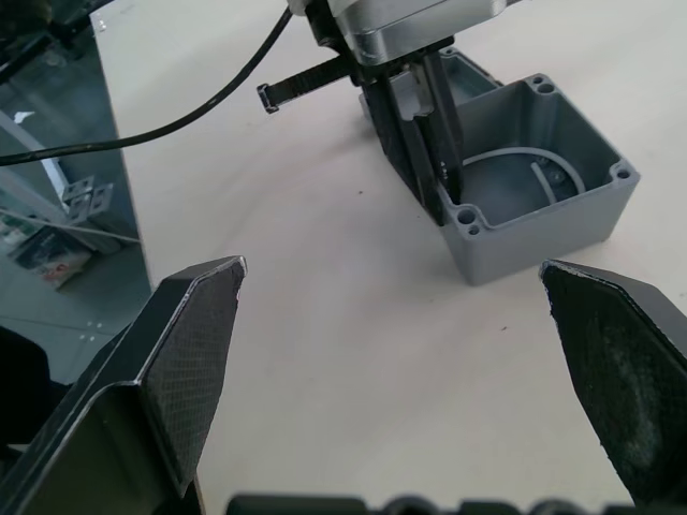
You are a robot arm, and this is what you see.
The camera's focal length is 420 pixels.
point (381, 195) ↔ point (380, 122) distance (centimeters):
6.1
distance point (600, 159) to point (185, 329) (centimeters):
18.9
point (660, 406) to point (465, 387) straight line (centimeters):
12.0
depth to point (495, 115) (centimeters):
22.3
